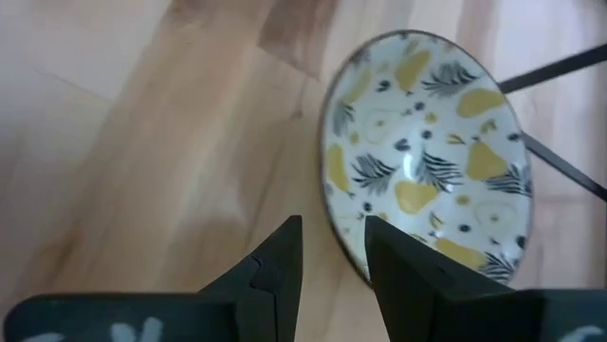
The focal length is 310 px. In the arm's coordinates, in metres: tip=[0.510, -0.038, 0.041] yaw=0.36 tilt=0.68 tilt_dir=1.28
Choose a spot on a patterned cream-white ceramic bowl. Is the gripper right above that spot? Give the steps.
Patterned cream-white ceramic bowl: at (424, 161)
Going straight down, the gripper lands at: (282, 225)
Gap right in the image: about 0.079 m
Gap up in the image: about 0.037 m
Image right, in the arm's axes = (cos(yaw), sin(yaw)) = (cos(0.36), sin(0.36)) = (0.936, 0.352)
Image up, in the arm's axes = (-sin(yaw), cos(yaw)) = (-0.352, 0.936)
Move = gap right * image right + gap up * image up = 0.079 * (0.936, 0.352) + 0.037 * (-0.352, 0.936) = (0.061, 0.062) m
Target = tip + move = (0.510, -0.038) + (0.061, 0.062) = (0.571, 0.024) m
Length of the move = sqrt(0.061^2 + 0.062^2) = 0.087 m
Lined up (within 0.02 m)? 0.087 >= 0.02, so no
